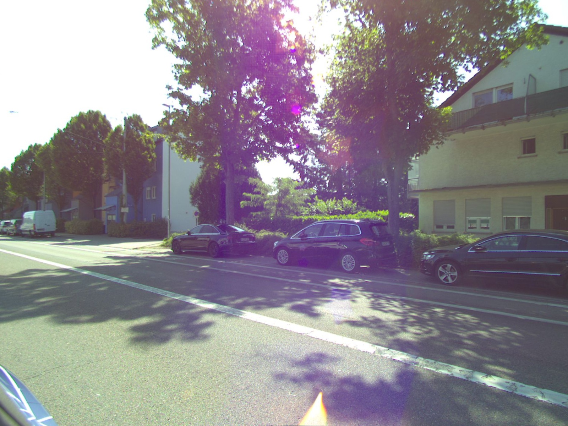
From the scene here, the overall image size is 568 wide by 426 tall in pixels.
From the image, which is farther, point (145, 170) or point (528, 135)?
point (145, 170)

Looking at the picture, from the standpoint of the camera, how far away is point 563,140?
15.2 meters

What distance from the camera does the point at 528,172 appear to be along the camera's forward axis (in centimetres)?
1609

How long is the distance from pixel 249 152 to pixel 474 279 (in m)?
15.3

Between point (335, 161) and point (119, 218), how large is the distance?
2233 cm

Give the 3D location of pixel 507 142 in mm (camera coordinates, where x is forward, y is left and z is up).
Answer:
(16786, -10841, 3322)

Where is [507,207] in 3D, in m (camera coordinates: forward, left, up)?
(16.84, -10.87, 0.27)

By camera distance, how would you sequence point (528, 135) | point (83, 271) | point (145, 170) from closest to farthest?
1. point (83, 271)
2. point (528, 135)
3. point (145, 170)

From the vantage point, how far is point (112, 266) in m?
11.7

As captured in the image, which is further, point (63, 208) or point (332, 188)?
point (63, 208)

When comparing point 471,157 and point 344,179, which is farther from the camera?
point 344,179

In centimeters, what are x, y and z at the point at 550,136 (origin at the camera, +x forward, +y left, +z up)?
(1544, -1195, 333)

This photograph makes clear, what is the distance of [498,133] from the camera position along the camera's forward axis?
1713cm

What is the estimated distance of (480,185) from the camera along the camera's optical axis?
1656 cm

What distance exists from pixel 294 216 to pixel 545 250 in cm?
1747

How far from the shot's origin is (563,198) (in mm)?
15037

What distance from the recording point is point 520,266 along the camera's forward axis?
300 inches

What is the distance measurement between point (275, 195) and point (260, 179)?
2.86m

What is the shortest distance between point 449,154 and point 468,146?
1044 millimetres

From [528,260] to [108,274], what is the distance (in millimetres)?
10246

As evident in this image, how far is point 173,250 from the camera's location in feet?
56.8

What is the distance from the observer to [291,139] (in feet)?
63.1

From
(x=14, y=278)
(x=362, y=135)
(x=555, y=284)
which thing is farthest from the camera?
(x=362, y=135)
